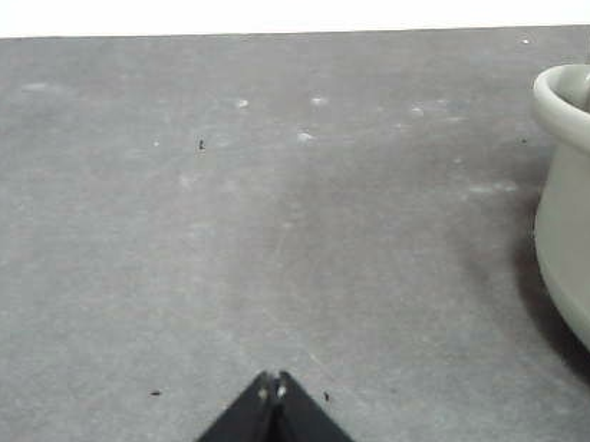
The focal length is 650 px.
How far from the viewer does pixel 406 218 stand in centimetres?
39.0

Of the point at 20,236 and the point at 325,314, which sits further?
the point at 20,236

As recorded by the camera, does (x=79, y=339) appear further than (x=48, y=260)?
No

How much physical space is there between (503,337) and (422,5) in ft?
1.664

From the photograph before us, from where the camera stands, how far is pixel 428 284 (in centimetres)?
33.5

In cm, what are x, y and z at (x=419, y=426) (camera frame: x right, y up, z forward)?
(4.9, -8.2, 25.6)

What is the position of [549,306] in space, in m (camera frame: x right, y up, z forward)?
(0.123, -0.042, 0.320)

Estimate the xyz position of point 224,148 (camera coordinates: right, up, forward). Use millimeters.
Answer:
(-51, 53, 477)

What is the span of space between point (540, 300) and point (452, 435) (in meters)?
0.103

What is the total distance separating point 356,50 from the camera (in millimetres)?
665

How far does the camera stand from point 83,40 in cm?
71.2

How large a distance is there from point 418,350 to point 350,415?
0.050 metres

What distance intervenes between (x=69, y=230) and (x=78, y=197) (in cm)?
3.9

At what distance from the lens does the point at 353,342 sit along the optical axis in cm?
29.7

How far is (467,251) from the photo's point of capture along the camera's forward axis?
0.361 m

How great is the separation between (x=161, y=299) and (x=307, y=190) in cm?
13.7

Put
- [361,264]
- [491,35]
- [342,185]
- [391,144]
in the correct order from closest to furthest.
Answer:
1. [361,264]
2. [342,185]
3. [391,144]
4. [491,35]

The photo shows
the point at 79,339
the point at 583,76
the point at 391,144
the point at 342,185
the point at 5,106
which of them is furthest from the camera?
the point at 5,106

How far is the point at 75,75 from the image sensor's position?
2.016 ft

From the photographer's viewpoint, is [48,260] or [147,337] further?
[48,260]

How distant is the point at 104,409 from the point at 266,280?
0.109m

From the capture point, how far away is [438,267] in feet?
1.141

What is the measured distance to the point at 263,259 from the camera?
0.354m
